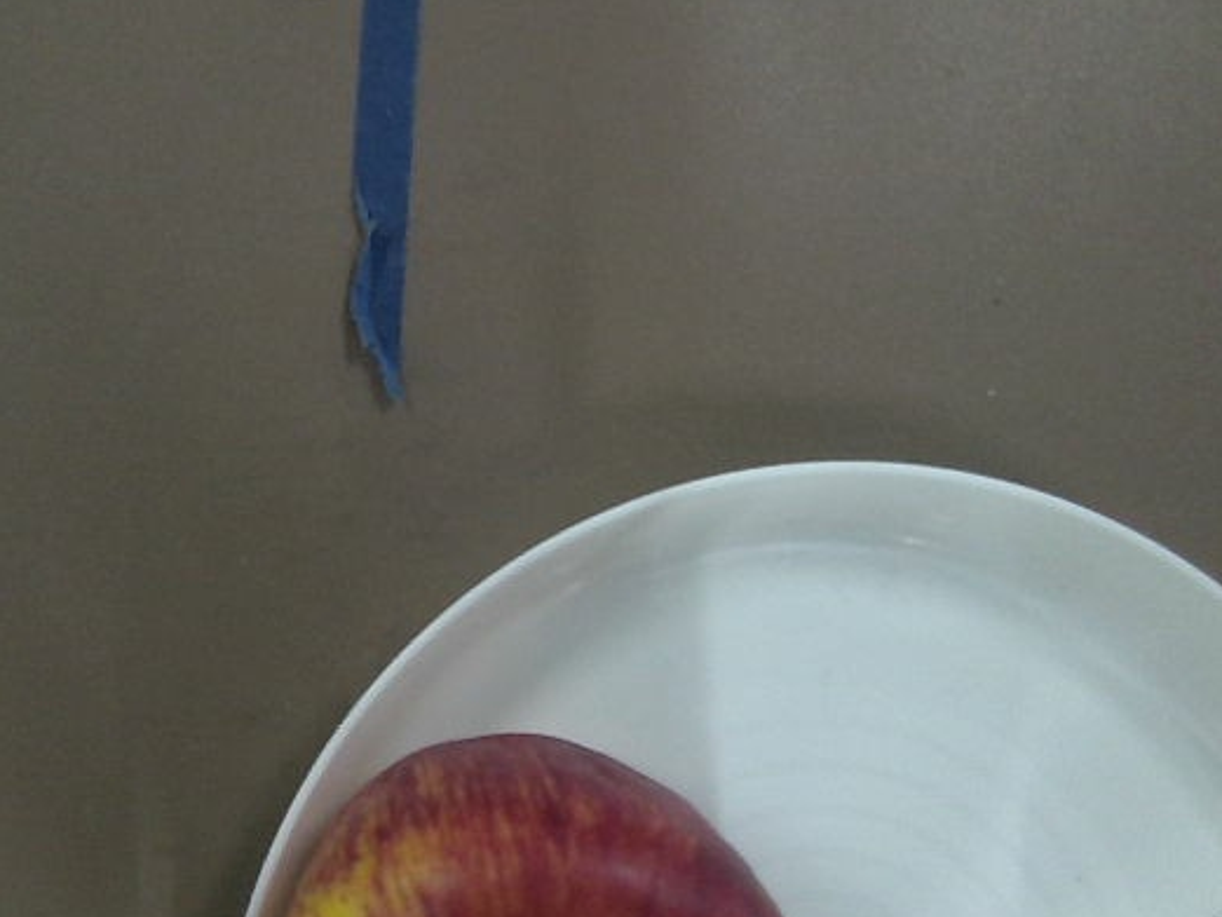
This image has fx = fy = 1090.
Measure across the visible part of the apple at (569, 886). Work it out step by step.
Actual span ≈ 5.7 cm
Opposite edges: (296, 886), (761, 886)
Span in the image = 761 - 296 = 465 px
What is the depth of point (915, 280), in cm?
18.4
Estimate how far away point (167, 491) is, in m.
0.180
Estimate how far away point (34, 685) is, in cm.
17.8
